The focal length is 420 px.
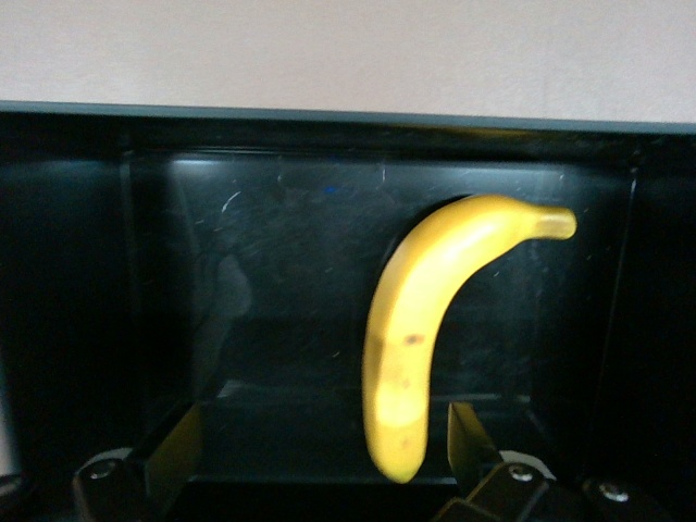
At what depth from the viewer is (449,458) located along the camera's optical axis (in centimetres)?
14.8

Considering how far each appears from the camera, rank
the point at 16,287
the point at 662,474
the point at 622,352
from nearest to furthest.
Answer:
1. the point at 16,287
2. the point at 662,474
3. the point at 622,352

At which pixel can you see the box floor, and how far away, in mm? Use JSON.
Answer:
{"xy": [272, 250], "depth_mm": 254}

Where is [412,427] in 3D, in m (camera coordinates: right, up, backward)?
(0.035, -0.092, -0.239)

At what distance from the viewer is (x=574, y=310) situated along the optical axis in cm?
26.4

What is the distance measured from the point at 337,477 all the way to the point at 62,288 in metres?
0.204

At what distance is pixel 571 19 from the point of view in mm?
229

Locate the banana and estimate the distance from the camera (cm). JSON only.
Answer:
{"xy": [423, 326], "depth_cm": 22.2}

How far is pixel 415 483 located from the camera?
28.8cm

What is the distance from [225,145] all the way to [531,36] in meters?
0.178

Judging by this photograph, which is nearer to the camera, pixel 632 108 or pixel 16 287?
pixel 16 287

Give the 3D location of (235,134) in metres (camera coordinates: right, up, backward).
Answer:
(-0.051, 0.058, -0.185)

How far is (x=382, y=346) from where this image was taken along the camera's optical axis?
0.744 ft

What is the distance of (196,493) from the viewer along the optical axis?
27.5 centimetres

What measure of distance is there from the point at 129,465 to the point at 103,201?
16.3 cm

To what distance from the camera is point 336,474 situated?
28.5cm

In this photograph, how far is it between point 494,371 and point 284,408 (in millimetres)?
139

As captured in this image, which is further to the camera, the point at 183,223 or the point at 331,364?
the point at 331,364

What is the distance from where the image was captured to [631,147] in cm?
19.3
